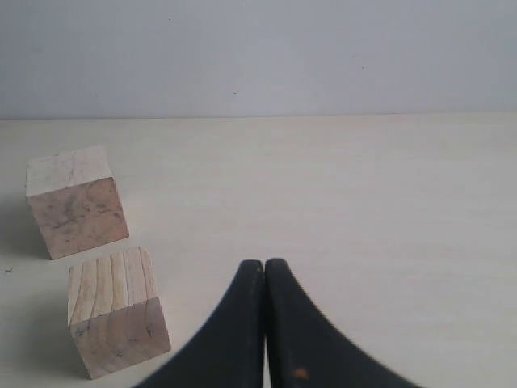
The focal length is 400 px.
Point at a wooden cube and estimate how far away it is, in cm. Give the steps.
Position in the image: (117, 326)
Edges: (99, 257), (129, 366)
Size in pixels = √((129 − 99)² + (366 − 257)²) = 113 px
Real size ≈ 8.4 cm
Depth = focal length × real size ÷ size in pixels = 400 × 8.4 ÷ 113 = 29.7 cm
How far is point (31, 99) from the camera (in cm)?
70.9
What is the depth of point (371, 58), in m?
0.629
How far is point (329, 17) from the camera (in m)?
0.599
